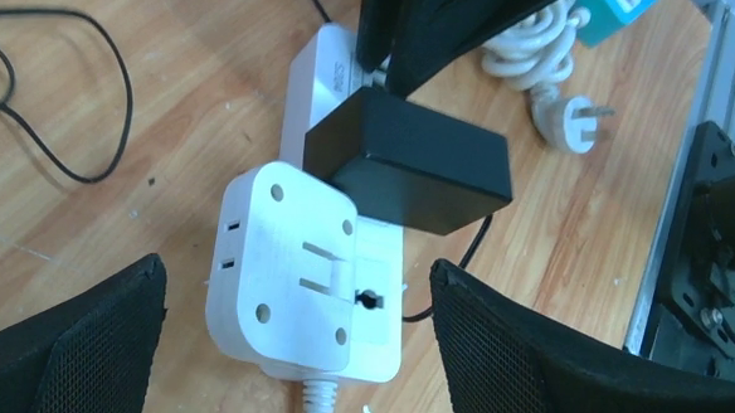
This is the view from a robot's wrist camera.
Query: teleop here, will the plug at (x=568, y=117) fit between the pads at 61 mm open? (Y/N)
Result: Y
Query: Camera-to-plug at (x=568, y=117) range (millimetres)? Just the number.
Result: 323
